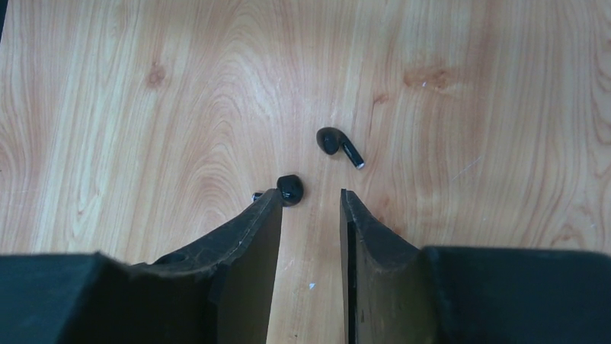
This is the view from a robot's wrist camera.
Please say distance from gripper finger tip until the black earbud at pixel (333, 141).
1: 44 mm 2: 12 mm 3: 23 mm
Answer: 1: 44 mm
From the tips of the fingers, how far is it to the white scratch at pixel (474, 162)?
1: 198 mm 2: 102 mm
Answer: 2: 102 mm
